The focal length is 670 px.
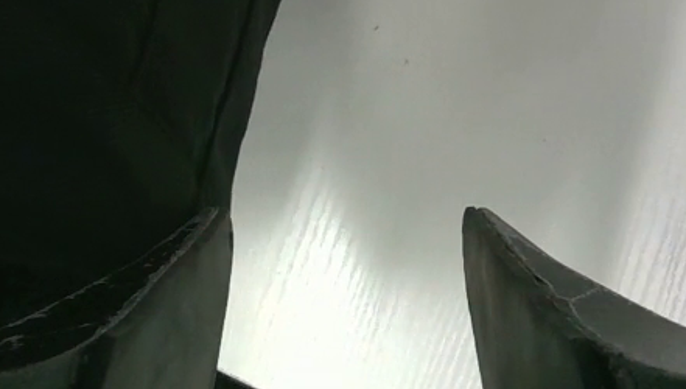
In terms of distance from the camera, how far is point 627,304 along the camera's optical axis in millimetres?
91

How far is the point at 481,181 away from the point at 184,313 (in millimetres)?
187

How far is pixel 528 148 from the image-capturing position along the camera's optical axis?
26.7cm

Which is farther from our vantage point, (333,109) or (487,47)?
(333,109)

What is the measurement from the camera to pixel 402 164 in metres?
0.287

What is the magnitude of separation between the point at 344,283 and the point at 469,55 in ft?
0.366

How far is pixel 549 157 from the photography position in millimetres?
264

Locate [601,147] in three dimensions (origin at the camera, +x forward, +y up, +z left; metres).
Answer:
(0.257, 0.019, -0.100)

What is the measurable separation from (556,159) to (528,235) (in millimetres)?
32

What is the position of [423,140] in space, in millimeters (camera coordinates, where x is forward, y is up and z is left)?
(283, 23, -34)

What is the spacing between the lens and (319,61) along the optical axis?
30.0cm

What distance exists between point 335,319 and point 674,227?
5.60 inches

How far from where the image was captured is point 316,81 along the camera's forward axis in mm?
300

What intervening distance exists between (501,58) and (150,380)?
0.707 feet

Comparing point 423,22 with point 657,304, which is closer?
point 657,304

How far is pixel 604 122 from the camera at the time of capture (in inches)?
10.09

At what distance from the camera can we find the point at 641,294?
253 mm

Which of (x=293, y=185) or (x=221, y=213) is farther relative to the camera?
(x=293, y=185)

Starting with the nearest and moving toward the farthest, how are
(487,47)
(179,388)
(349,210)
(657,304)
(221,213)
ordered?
1. (179,388)
2. (221,213)
3. (657,304)
4. (487,47)
5. (349,210)

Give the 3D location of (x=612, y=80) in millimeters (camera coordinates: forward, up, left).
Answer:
(255, 44, -104)

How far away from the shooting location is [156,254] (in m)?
0.114

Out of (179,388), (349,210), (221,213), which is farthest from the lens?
(349,210)

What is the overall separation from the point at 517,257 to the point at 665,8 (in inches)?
7.24
